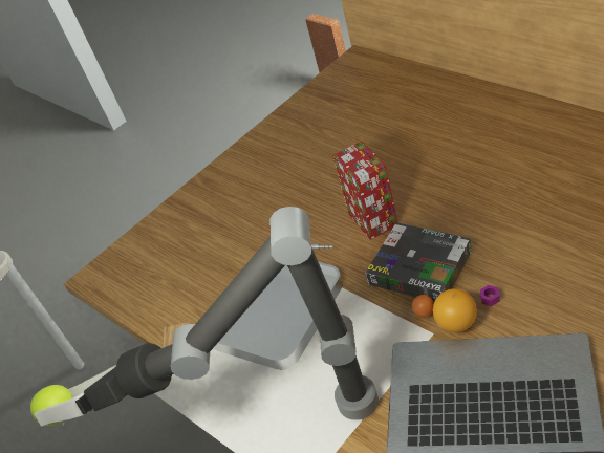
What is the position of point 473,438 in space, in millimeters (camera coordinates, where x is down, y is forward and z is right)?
(325, 1183, 262)

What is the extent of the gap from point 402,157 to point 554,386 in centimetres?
67.5

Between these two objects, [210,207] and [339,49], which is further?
[339,49]

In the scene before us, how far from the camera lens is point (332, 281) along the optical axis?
1501 millimetres

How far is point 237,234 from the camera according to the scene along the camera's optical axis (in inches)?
65.70

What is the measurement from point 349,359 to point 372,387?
0.127 m

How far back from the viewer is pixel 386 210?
153.2cm

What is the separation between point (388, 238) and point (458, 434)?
0.435 meters

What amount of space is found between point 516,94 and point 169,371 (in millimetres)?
1084

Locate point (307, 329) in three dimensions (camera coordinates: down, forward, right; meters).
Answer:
(0.184, 1.399, 0.011)

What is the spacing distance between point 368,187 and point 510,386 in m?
0.461

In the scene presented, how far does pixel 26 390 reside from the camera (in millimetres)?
2317

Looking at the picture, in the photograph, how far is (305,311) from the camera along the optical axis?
4.799 ft

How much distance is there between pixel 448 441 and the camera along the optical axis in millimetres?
1190

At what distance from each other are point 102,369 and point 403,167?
44.79 inches

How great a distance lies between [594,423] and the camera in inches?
45.36

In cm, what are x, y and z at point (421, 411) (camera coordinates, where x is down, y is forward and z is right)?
(29.6, 124.0, 19.0)

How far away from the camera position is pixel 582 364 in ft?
4.029

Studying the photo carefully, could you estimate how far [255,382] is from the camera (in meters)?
1.379
